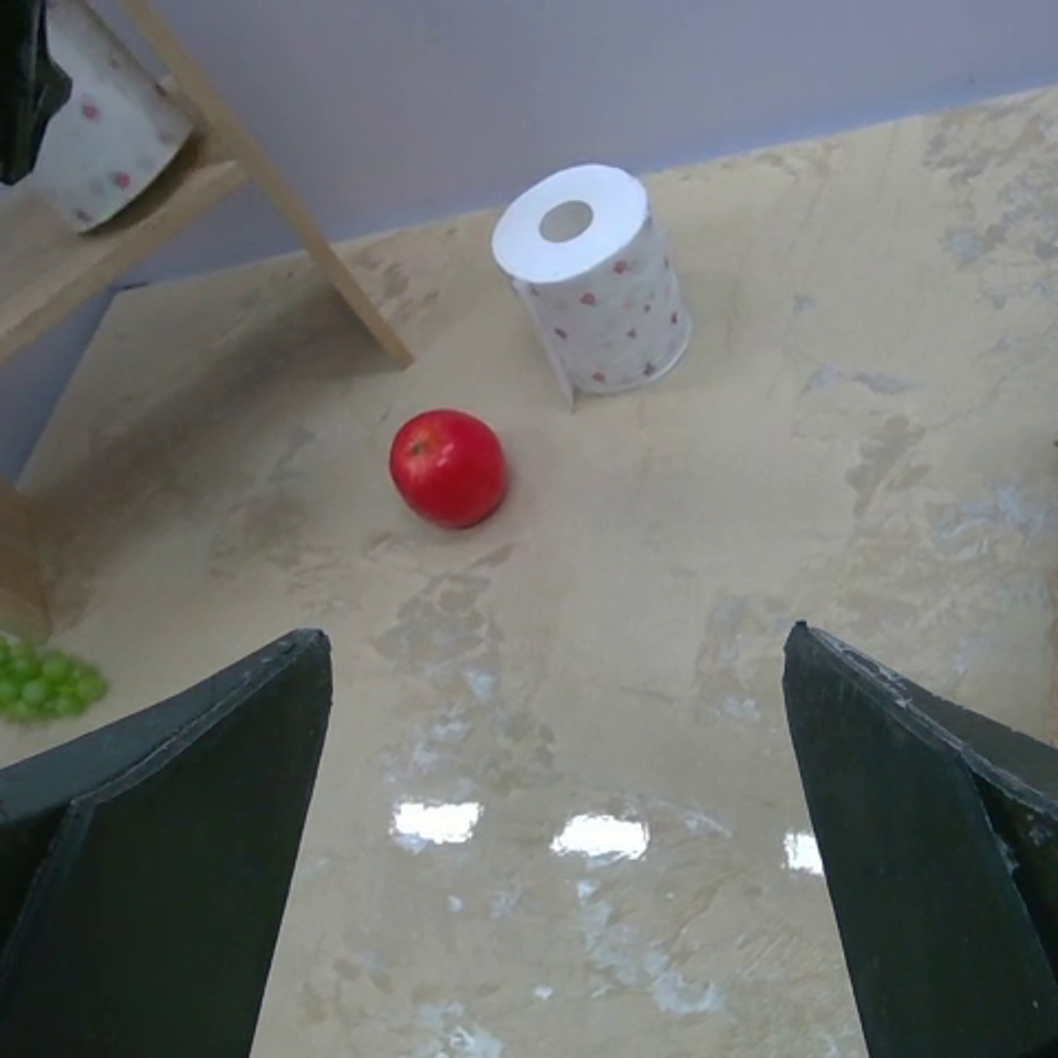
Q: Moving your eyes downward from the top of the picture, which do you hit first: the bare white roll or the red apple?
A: The bare white roll
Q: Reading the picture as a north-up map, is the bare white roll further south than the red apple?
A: No
